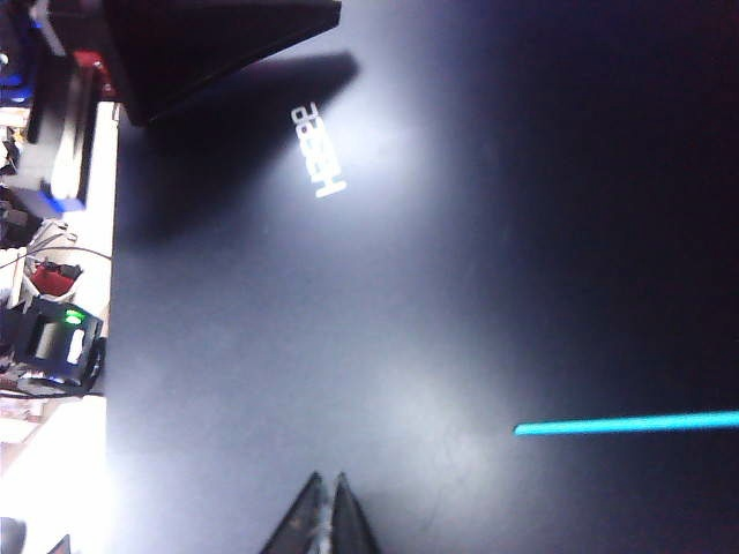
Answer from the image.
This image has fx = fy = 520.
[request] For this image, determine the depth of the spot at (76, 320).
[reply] Estimated at 46.9 cm.
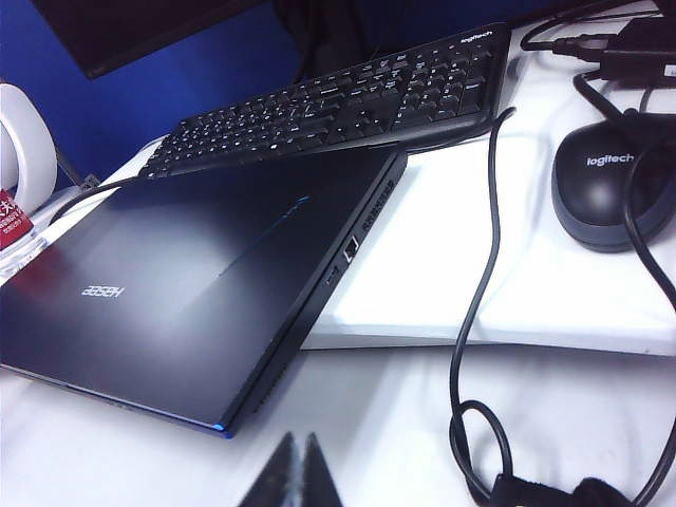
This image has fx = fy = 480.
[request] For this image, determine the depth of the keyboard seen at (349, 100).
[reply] Estimated at 46.8 cm.
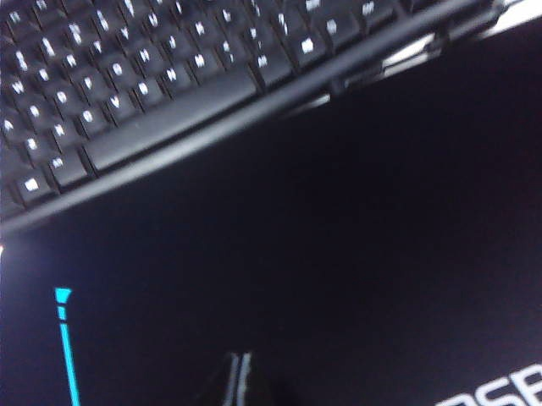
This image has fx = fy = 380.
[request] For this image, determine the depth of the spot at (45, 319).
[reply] Estimated at 20.8 cm.
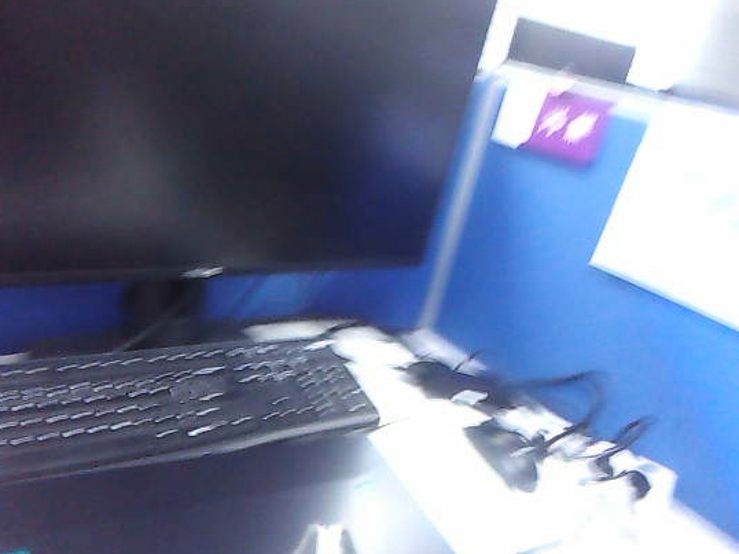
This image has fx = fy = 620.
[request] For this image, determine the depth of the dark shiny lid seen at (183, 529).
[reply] Estimated at 46.1 cm.
